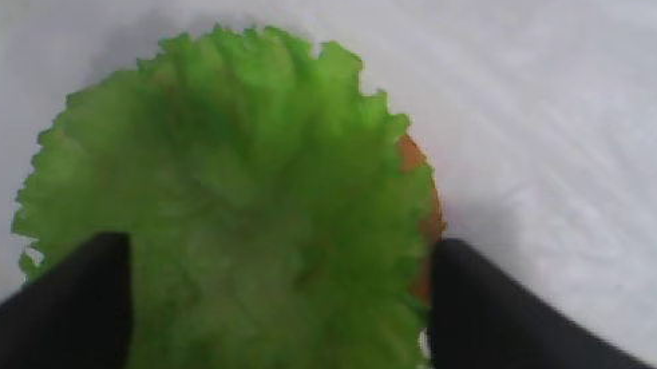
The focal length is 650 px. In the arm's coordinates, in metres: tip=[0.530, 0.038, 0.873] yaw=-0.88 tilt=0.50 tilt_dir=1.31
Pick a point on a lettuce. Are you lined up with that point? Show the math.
Lettuce: pixel (240, 264)
Where the gripper would land: (310, 257)
Error right in the image ≈ -0.015 m
Error up in the image ≈ -0.002 m
Image right, in the arm's axes = (cos(yaw), sin(yaw)) = (cos(-0.88), sin(-0.88)) = (0.637, -0.771)
Image up, in the arm's axes = (-sin(yaw), cos(yaw)) = (0.771, 0.637)
Move = error right * image right + error up * image up = -0.015 * (0.637, -0.771) + (-0.002) * (0.771, 0.637) = (-0.011, 0.010) m
Target = tip + move = (0.530, 0.038) + (-0.011, 0.010) = (0.519, 0.048) m
Length of the move = sqrt((-0.011)^2 + 0.010^2) = 0.015 m
Lined up (within 0.02 m)? 0.015 < 0.02, so yes
